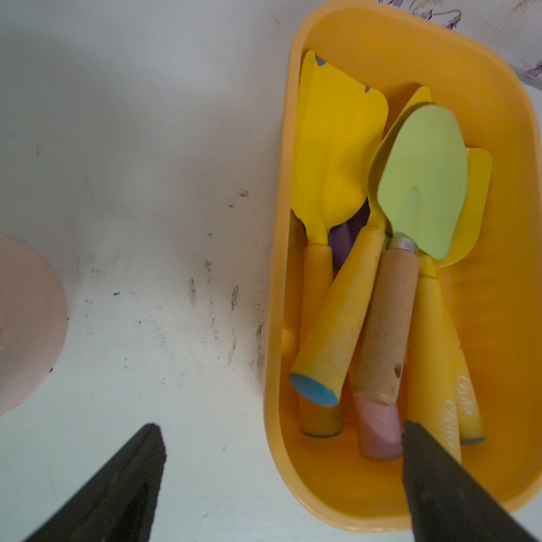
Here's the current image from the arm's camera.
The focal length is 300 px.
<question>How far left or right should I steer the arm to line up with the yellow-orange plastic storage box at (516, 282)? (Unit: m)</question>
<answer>right 0.144 m</answer>
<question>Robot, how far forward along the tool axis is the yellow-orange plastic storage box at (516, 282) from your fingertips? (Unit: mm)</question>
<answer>approximately 104 mm</answer>
